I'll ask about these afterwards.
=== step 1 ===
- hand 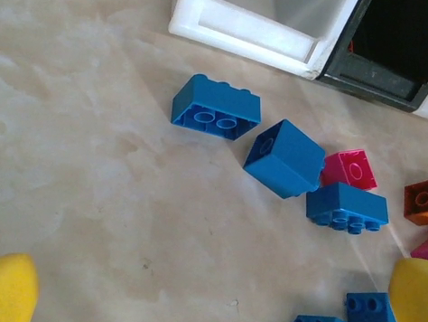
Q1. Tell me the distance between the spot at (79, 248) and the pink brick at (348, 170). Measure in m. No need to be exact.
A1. ~0.19 m

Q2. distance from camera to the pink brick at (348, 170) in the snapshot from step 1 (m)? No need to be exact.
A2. ~0.26 m

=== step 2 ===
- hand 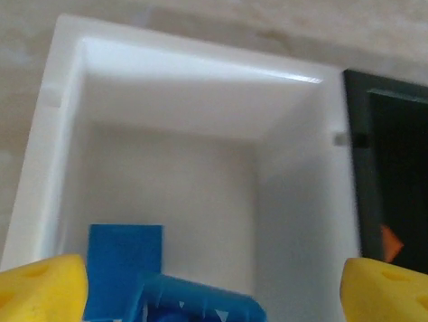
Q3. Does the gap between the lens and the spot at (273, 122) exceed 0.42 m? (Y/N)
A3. N

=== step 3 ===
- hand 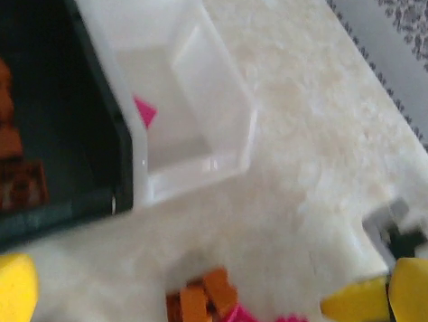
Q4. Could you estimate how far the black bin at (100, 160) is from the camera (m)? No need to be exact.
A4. ~0.28 m

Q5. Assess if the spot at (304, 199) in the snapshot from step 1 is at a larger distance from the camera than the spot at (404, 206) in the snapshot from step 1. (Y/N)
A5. N

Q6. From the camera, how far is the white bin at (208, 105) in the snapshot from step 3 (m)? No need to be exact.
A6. ~0.35 m

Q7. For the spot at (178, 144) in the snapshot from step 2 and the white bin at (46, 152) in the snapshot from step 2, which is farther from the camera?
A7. the spot at (178, 144) in the snapshot from step 2

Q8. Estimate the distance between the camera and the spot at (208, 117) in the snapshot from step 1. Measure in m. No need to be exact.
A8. ~0.22 m

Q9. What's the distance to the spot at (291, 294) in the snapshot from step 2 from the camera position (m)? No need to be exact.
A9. ~0.16 m

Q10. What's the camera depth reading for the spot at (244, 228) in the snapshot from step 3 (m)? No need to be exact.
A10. ~0.35 m

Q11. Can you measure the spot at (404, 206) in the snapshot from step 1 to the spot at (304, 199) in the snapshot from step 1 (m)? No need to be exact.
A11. ~0.12 m

